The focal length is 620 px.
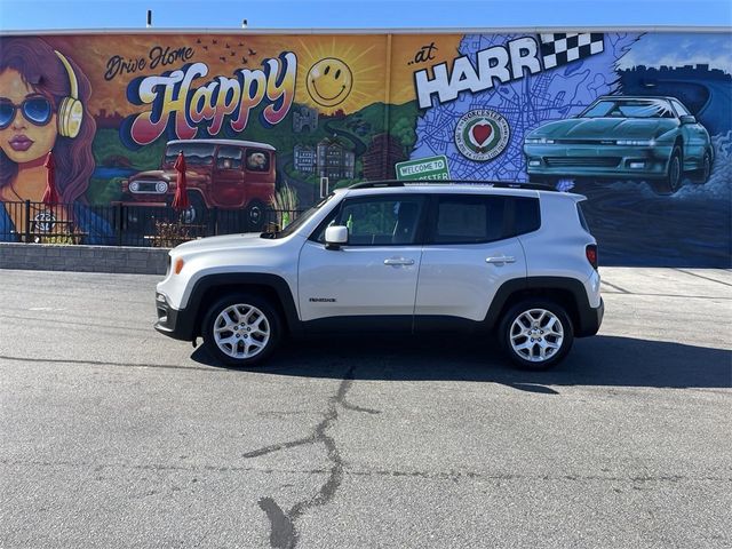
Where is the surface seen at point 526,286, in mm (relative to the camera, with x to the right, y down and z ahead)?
(1541, 115, 5926)

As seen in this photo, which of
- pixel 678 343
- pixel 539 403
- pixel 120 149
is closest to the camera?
pixel 539 403

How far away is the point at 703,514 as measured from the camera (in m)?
3.29

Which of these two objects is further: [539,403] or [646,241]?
[646,241]

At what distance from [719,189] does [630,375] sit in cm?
1378

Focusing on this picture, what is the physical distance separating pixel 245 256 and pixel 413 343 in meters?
2.28

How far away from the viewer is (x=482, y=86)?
1758 cm

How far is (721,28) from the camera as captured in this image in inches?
664

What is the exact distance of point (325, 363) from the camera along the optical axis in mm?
6215

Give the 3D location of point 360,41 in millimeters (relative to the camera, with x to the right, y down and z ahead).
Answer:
(-148, -6684, 17750)

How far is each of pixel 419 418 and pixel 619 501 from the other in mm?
1616

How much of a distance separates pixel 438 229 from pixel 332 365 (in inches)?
67.1

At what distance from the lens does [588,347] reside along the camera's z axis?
720cm

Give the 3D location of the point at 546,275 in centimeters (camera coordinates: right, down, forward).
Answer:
(172, 1, 591)

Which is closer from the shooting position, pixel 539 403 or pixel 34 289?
pixel 539 403

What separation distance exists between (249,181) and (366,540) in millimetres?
15764

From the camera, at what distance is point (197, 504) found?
10.9ft

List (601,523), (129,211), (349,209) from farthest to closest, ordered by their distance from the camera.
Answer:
(129,211) → (349,209) → (601,523)

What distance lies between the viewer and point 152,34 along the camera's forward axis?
60.1 ft

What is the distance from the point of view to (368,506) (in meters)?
3.32

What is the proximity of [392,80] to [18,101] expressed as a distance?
452 inches

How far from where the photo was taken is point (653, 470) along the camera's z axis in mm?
3836

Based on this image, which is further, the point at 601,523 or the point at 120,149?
the point at 120,149
